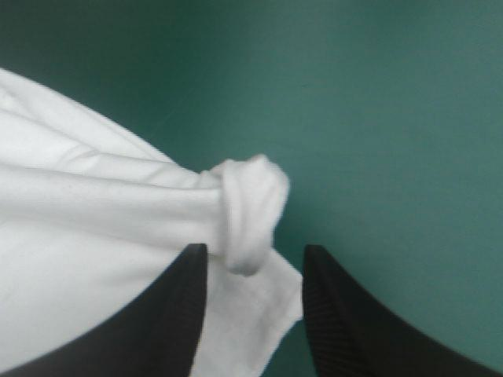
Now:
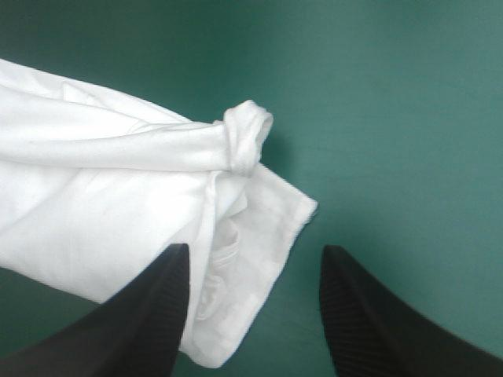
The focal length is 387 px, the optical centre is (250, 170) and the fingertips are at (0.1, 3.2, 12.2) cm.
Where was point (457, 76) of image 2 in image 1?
out of view
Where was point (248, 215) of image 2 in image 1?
[221, 297]
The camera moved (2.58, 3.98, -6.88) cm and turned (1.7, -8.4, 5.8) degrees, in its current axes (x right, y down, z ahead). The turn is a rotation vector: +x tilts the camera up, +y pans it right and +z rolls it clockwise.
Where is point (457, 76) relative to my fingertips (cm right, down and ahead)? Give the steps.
Match in image 1: out of view, so can't triangulate
Estimated depth ≈ 23.9 cm
Right of the camera ≈ 12.6 cm
Down from the camera ≈ -5.7 cm
Offset = (right, down, depth) - fingertips = (12.6, -5.7, 23.9) - (0.1, 3.2, 12.2) = (12.5, -8.9, 11.7) cm
Would the fingertips close on that exact spot? no
